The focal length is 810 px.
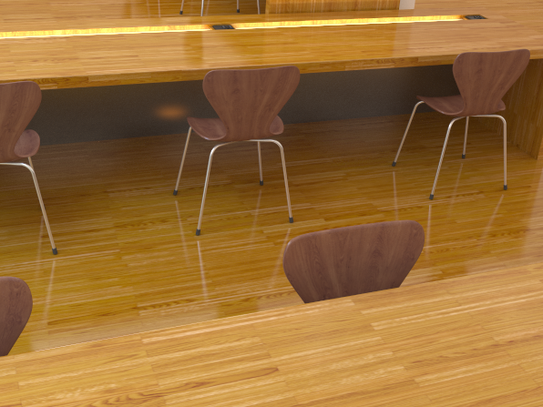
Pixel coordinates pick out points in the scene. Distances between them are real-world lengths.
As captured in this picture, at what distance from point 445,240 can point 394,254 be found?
4.47 feet

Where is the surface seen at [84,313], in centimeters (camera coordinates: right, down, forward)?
(-64, 38, 277)

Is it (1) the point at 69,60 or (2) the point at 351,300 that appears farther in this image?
(1) the point at 69,60

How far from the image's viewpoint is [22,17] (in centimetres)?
453

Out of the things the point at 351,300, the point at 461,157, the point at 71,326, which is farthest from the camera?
the point at 461,157

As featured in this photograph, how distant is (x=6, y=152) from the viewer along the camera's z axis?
2.87 meters

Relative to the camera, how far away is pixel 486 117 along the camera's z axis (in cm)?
453

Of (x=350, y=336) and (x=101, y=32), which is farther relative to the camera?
(x=101, y=32)

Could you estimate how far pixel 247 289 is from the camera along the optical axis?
2962mm

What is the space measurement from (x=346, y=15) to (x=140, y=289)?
6.45ft

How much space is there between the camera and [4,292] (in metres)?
1.72

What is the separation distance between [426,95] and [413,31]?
2.38ft

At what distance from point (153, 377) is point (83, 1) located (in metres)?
3.79

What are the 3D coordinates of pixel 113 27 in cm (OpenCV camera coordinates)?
(-72, -80, 368)

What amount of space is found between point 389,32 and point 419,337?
96.2 inches

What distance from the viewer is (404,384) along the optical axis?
163cm

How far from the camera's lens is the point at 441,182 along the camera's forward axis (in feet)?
12.7

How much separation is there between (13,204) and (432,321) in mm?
2160

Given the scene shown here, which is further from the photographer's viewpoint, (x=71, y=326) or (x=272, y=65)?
(x=272, y=65)

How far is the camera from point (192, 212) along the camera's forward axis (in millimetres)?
3443

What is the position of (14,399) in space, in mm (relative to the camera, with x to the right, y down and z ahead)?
(-480, 365, 1524)

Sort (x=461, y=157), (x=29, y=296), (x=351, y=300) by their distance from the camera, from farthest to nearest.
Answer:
(x=461, y=157), (x=351, y=300), (x=29, y=296)

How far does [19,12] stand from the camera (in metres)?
4.62
